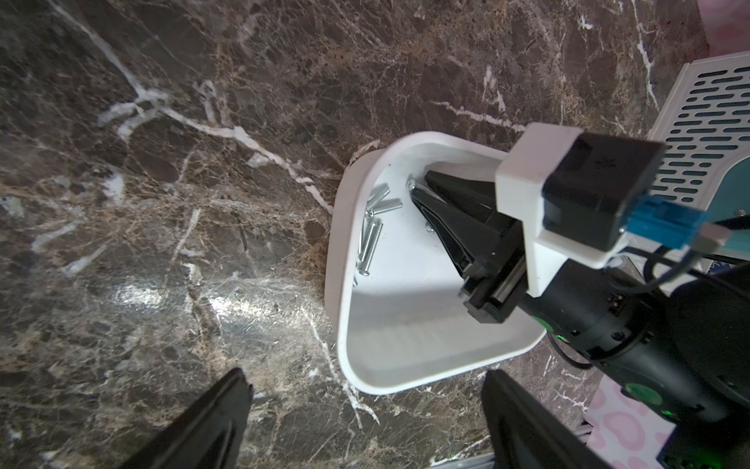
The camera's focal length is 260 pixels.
tool tip to the screw at (376, 227) along axis:
13 cm
